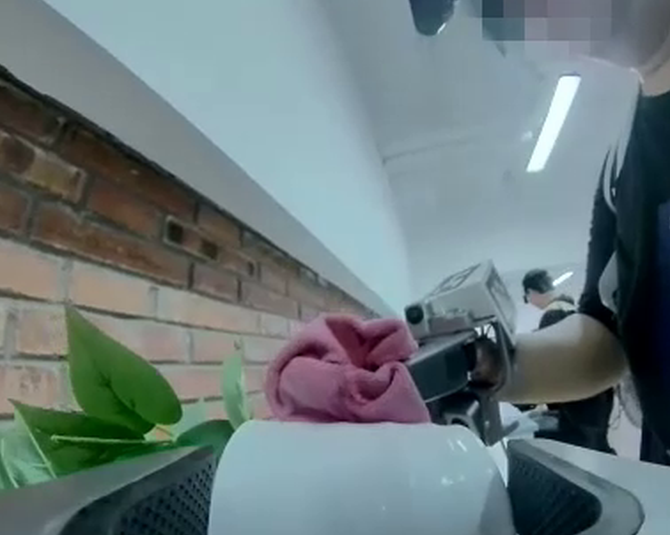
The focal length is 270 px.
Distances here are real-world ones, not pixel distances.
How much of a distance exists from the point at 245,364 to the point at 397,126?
8.060 ft

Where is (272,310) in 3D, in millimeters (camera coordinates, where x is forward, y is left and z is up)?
(644, 154, -103)

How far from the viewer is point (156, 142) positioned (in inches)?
12.63

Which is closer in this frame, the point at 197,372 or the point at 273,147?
the point at 197,372

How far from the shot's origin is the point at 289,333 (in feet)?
2.268

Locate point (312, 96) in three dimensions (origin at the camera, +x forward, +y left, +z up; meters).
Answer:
(0.783, 0.074, 0.525)

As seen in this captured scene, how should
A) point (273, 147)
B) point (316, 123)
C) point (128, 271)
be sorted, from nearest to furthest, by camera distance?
1. point (128, 271)
2. point (273, 147)
3. point (316, 123)

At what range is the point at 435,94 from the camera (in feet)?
6.642

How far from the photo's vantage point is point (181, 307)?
40.6 centimetres

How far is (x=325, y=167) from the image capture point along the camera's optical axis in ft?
2.515

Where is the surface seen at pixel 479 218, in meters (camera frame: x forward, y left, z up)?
(3.583, -2.047, 0.760)

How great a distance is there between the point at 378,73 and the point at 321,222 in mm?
1862

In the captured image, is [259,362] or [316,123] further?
[316,123]

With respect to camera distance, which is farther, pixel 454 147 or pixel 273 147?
pixel 454 147

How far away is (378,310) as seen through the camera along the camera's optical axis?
4.782ft

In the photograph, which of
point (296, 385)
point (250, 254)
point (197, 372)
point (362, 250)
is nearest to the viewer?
point (296, 385)

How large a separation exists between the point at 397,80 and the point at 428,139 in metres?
0.538

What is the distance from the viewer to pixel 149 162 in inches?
15.33

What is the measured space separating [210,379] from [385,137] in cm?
242.1

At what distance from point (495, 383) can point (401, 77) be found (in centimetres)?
235.9

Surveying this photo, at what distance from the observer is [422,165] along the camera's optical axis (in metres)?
2.611

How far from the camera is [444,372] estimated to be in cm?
15.1

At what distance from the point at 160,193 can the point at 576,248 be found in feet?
14.922
